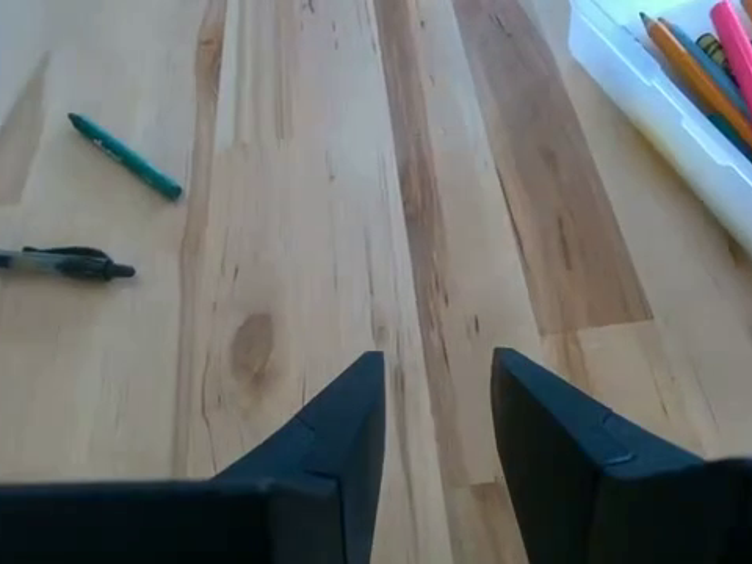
Measured against the claw, the green pencil at (124,157) lies left.
The green pencil at (124,157) is at a depth of 9.6 inches.
The gripper-frame vertical offset from the gripper line to the green pencil at (124,157) comes out to 1.1 inches up.
Looking through the camera, the black pen at (3,257) is about 8.7 inches away.
The TCP must translate sideways to align with the black pen at (3,257), by 7.0 inches left.
